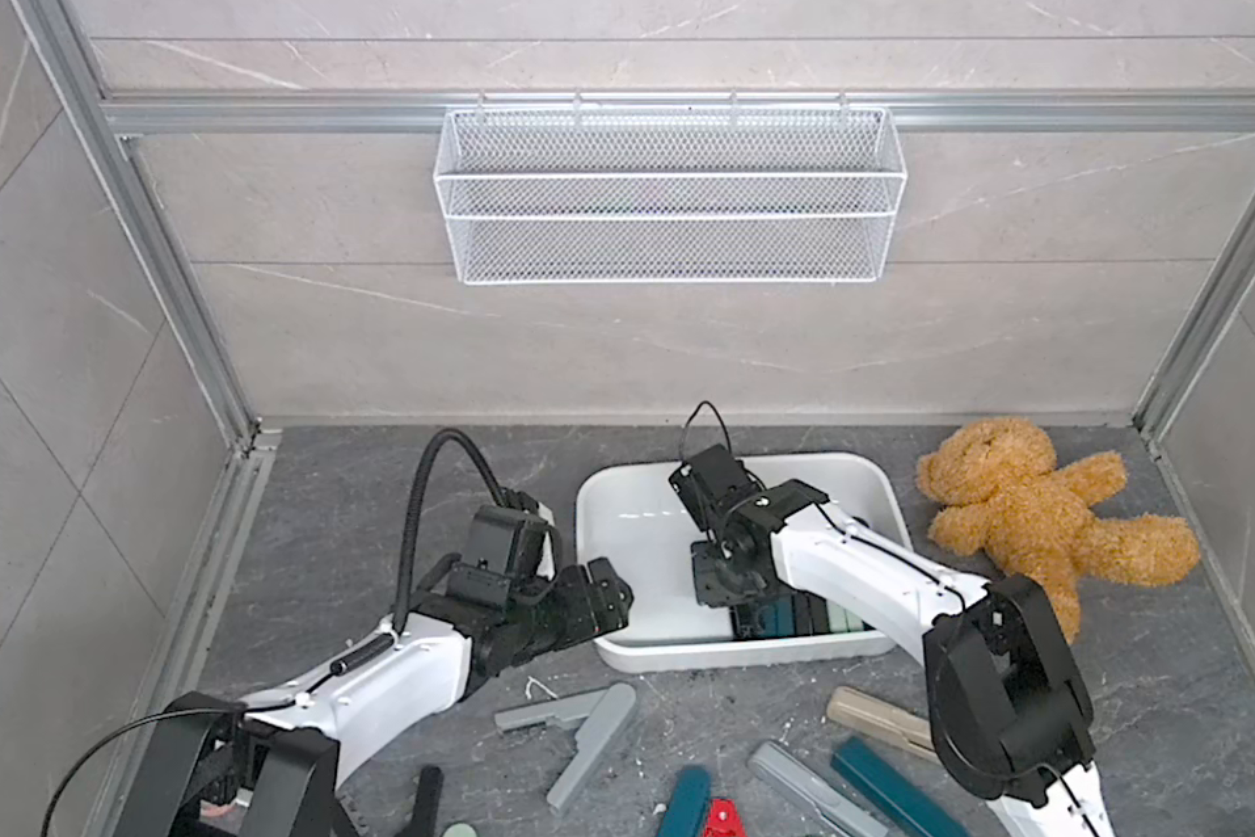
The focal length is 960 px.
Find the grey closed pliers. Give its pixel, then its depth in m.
(838, 807), 0.874 m
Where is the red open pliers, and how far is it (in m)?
(723, 821), 0.875 m
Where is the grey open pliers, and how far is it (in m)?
(597, 716), 0.948 m
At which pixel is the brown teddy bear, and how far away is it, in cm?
(999, 483), 107.7 cm
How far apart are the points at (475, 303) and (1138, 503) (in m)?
0.836
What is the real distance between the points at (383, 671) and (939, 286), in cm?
80.5
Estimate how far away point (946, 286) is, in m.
1.114
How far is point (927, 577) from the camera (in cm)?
66.9
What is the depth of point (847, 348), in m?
1.185
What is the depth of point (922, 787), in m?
0.921
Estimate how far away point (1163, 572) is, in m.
0.938
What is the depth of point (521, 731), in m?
0.956
